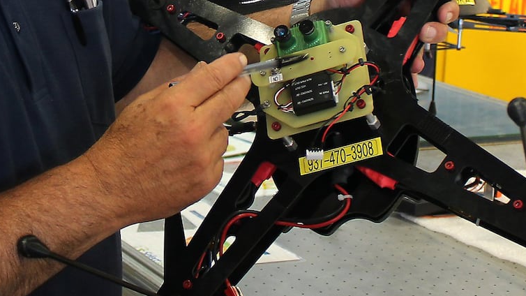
[INFO] grip width for the electronic component @ 314,77: 0.3 ft.
[INFO] the carbon fiber drone frame @ 358,137 to the electronic component @ 314,77 dist: 0.3 ft.
